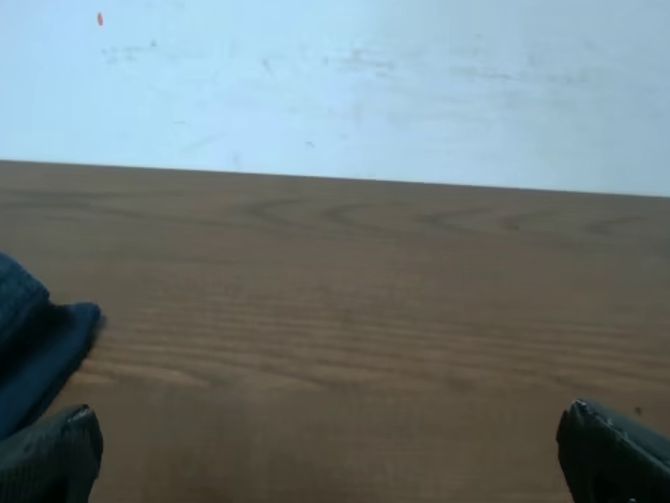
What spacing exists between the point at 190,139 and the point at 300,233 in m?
0.20

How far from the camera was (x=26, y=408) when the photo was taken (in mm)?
273

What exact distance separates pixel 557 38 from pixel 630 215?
234mm

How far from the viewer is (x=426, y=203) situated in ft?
1.89

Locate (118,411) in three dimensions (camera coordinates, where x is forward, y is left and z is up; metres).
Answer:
(0.289, 0.130, -0.096)

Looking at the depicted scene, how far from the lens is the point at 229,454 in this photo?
0.27m

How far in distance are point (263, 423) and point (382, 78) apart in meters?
0.41

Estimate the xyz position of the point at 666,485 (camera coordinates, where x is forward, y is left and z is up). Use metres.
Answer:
(0.066, -0.046, -0.032)

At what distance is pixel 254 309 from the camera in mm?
382

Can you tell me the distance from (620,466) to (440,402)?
25.1cm

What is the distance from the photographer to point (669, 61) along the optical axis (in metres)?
0.56

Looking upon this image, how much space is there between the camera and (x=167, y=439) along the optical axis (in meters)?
0.28

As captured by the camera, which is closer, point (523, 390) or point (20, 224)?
point (523, 390)

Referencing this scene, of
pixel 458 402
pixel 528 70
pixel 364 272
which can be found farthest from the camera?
pixel 528 70

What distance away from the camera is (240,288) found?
404 millimetres

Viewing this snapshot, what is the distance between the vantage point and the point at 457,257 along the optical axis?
47.6cm

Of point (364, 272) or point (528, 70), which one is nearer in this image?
point (364, 272)

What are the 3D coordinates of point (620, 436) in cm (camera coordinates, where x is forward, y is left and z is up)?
(7.8, -4.6, -3.0)

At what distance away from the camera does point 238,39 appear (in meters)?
0.52

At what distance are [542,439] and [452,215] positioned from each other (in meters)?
0.30

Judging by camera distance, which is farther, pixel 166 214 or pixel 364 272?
pixel 166 214

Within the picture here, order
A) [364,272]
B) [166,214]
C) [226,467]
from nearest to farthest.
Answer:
[226,467], [364,272], [166,214]

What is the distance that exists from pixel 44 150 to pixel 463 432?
0.56 meters
